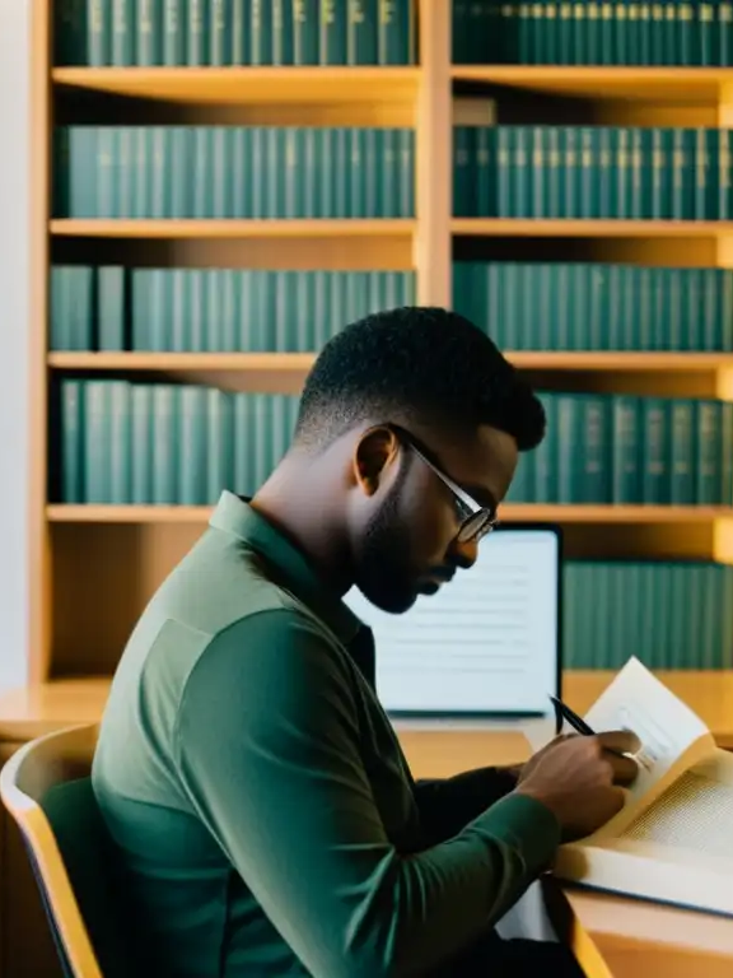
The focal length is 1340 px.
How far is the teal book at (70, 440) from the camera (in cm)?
257.8
